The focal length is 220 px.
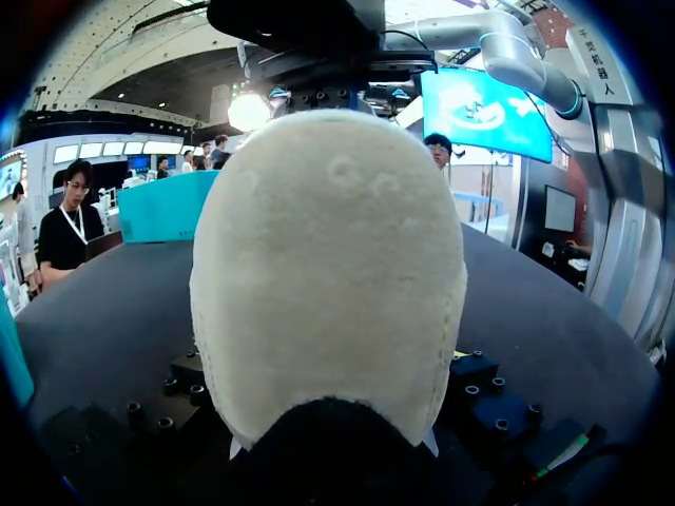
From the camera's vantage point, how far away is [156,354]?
0.383 feet

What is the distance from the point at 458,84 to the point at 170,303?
1930 mm

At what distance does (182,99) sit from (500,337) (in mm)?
7602

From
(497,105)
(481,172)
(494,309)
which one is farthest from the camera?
(481,172)

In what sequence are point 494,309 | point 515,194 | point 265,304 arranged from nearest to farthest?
point 265,304 < point 494,309 < point 515,194

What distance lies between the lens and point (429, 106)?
128.6cm

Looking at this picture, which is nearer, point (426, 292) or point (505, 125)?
point (426, 292)

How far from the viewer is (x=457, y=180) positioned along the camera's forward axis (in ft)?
12.335

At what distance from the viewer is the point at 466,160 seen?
3343 mm

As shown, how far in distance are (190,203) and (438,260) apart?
0.452 meters

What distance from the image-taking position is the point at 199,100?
14.079 feet

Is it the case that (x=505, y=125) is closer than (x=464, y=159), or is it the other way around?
(x=505, y=125)

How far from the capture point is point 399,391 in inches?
1.76

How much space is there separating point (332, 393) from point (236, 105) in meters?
5.494

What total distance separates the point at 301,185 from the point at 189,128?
24.140 feet

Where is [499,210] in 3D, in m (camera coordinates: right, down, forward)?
(1.843, -0.539, 1.982)

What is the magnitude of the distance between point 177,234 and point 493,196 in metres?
2.738

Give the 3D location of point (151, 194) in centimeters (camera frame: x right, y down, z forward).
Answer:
(-39.8, -13.8, 34.5)

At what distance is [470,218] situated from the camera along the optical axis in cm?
257.6

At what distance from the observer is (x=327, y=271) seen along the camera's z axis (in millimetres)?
44

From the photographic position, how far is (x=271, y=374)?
0.044m

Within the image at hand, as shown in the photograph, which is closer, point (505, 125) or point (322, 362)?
point (322, 362)

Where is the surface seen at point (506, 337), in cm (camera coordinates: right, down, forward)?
(14.5, 6.8, 13.9)
